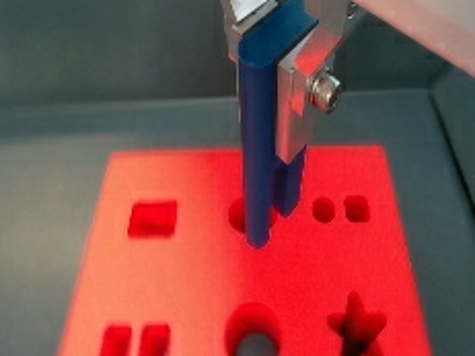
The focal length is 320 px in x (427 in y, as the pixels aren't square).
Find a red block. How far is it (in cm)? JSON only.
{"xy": [334, 291], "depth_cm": 21.3}
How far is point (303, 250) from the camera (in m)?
0.23
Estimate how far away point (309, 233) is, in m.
0.23
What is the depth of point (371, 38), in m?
0.34
